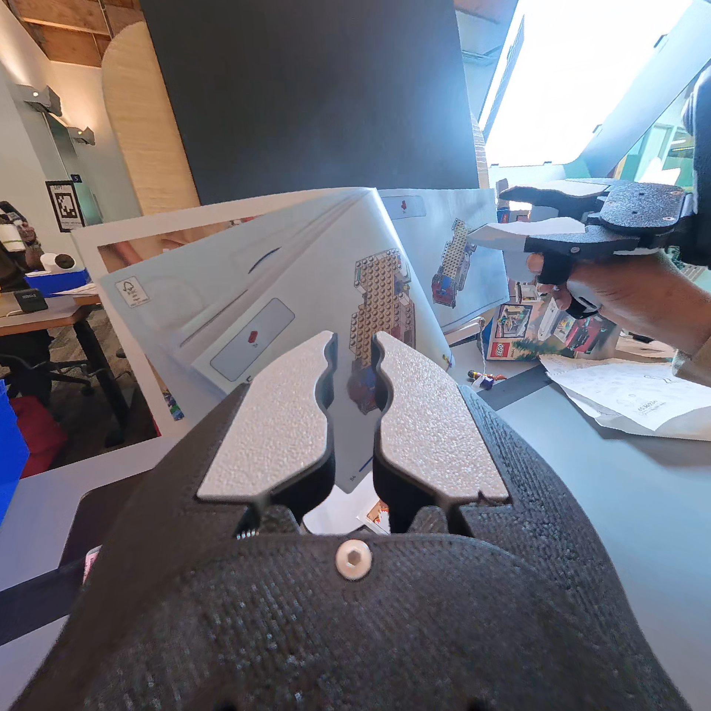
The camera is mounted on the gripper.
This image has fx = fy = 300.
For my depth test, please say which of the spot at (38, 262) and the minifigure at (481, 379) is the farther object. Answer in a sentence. Looking at the spot at (38, 262) and the minifigure at (481, 379), the one further back is the spot at (38, 262).
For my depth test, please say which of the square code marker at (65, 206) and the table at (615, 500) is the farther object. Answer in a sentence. Looking at the square code marker at (65, 206) and the table at (615, 500), the one further back is the square code marker.
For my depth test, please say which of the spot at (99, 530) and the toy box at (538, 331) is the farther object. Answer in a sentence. Looking at the spot at (99, 530) and the toy box at (538, 331), the one further back is the toy box at (538, 331).
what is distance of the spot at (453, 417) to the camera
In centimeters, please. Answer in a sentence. The z-distance from the camera to the spot at (453, 417) is 8.3cm.
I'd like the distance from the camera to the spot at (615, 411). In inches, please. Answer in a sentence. The spot at (615, 411) sits 15.1in from the camera.
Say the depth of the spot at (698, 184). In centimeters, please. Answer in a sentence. The z-distance from the camera to the spot at (698, 184) is 19.4cm.
